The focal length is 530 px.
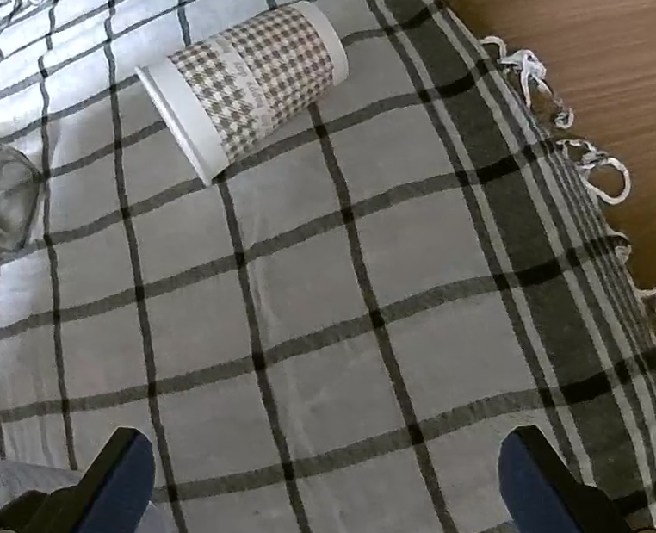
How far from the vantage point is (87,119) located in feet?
1.076

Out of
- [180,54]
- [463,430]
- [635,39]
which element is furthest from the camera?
[635,39]

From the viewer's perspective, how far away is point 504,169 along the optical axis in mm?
247

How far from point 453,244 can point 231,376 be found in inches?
4.76

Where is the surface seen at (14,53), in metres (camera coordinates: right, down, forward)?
(-0.275, -0.191, 0.381)

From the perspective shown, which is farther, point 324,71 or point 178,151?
point 178,151

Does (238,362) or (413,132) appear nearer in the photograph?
(238,362)

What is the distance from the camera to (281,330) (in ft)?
0.807

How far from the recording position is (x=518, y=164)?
245 mm

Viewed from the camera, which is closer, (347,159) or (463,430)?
(463,430)

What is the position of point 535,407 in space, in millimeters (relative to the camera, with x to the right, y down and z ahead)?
(88, 59, 208)

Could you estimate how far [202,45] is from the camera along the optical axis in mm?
238

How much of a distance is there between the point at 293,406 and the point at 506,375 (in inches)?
3.76

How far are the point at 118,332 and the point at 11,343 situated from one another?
84 mm

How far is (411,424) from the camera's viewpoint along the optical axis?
218 mm

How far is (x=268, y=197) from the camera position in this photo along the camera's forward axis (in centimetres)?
27.2

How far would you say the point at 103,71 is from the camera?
1.118 feet

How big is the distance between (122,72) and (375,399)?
0.912ft

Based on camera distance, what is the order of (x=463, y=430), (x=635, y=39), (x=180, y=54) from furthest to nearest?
(x=635, y=39)
(x=180, y=54)
(x=463, y=430)

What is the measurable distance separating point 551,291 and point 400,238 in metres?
0.074

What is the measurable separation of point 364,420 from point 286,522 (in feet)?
0.191

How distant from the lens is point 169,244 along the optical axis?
27.7cm

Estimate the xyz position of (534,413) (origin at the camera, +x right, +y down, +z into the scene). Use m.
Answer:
(0.088, 0.062, 0.207)
